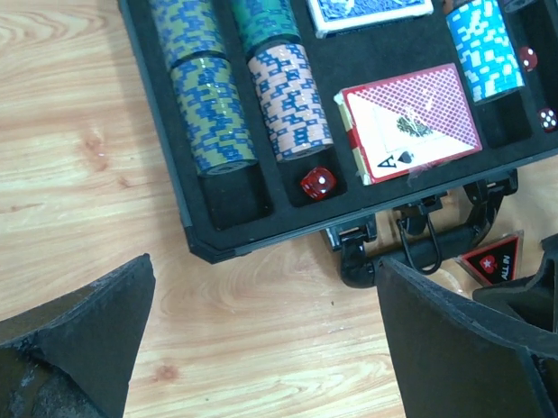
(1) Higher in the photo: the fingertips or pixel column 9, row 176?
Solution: pixel column 9, row 176
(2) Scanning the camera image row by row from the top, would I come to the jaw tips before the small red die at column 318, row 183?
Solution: no
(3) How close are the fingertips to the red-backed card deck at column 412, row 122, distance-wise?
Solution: 0.173 m
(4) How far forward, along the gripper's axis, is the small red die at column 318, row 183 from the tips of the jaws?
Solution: 0.104 m
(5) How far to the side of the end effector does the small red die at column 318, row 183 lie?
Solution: 0.034 m right
